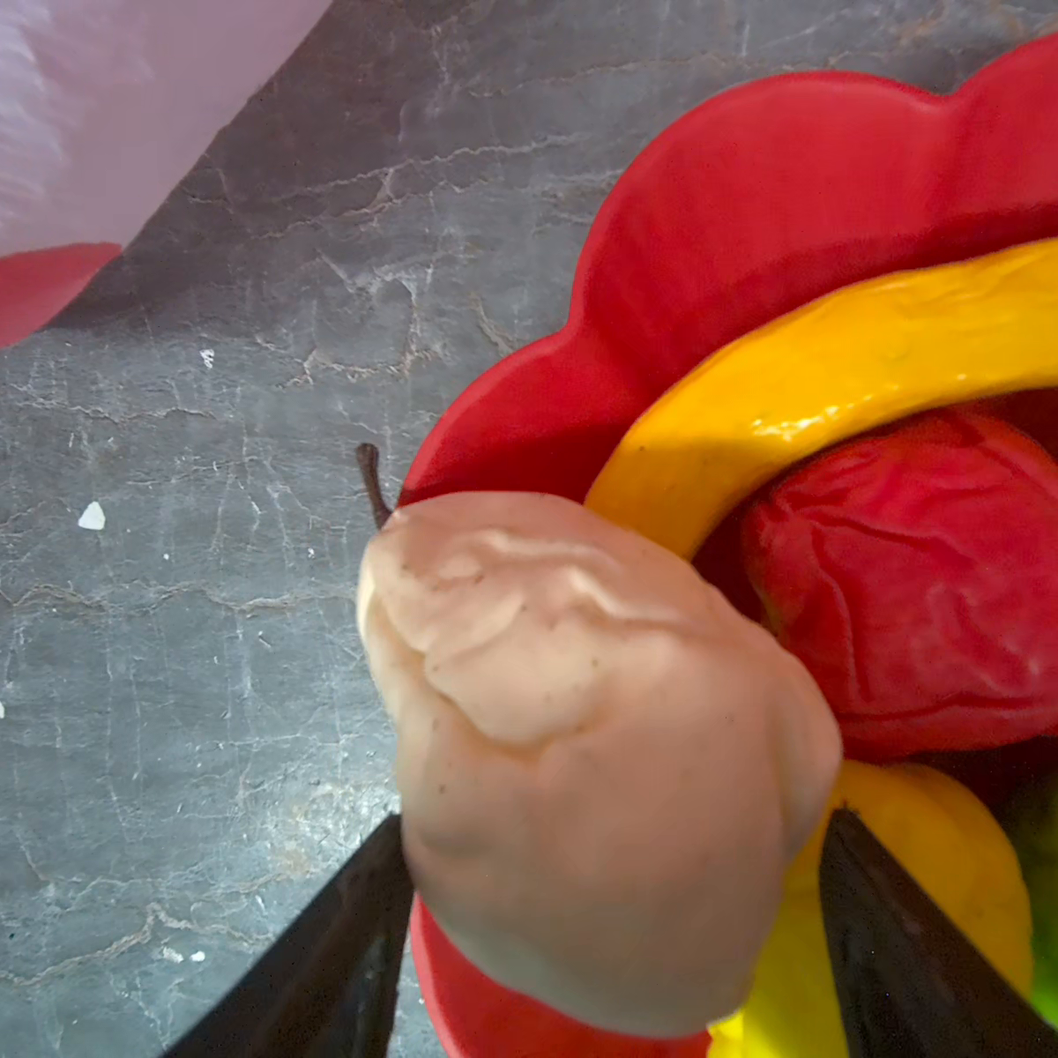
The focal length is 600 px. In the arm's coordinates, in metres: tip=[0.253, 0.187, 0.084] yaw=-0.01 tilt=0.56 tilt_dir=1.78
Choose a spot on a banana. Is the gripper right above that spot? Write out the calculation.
Banana: pixel (1011, 329)
Going straight down, the gripper lands at: (639, 726)
Gap right in the image ≈ 0.074 m
Gap up in the image ≈ 0.083 m
Image right, in the arm's axes = (cos(yaw), sin(yaw)) = (cos(-0.01), sin(-0.01)) = (1.000, -0.010)
Image up, in the arm's axes = (-sin(yaw), cos(yaw)) = (0.010, 1.000)
Move = gap right * image right + gap up * image up = 0.074 * (1.000, -0.010) + 0.083 * (0.010, 1.000) = (0.075, 0.082) m
Target = tip + move = (0.253, 0.187) + (0.075, 0.082) = (0.328, 0.269) m
Length of the move = sqrt(0.075^2 + 0.082^2) = 0.111 m
Lined up (within 0.02 m)? 0.111 >= 0.02, so no
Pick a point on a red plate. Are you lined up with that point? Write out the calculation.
Red plate: pixel (782, 183)
Going straight down, the gripper lands at: (639, 726)
Gap right in the image ≈ 0.036 m
Gap up in the image ≈ 0.120 m
Image right, in the arm's axes = (cos(yaw), sin(yaw)) = (cos(-0.01), sin(-0.01)) = (1.000, -0.010)
Image up, in the arm's axes = (-sin(yaw), cos(yaw)) = (0.010, 1.000)
Move = gap right * image right + gap up * image up = 0.036 * (1.000, -0.010) + 0.120 * (0.010, 1.000) = (0.037, 0.120) m
Target = tip + move = (0.253, 0.187) + (0.037, 0.120) = (0.290, 0.307) m
Length of the move = sqrt(0.037^2 + 0.120^2) = 0.126 m
Lined up (within 0.02 m)? 0.126 >= 0.02, so no
